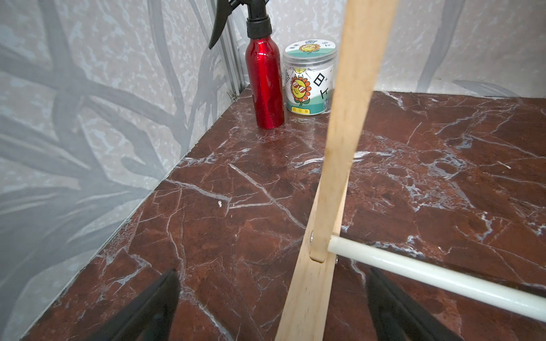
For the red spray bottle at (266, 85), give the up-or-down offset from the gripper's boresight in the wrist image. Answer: Up 65 mm.
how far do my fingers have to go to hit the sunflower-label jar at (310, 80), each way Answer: Right 58 mm, up 71 mm, forward 250 mm.
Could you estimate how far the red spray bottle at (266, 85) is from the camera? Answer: 269 mm.
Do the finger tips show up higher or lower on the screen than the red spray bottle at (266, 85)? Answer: Lower.
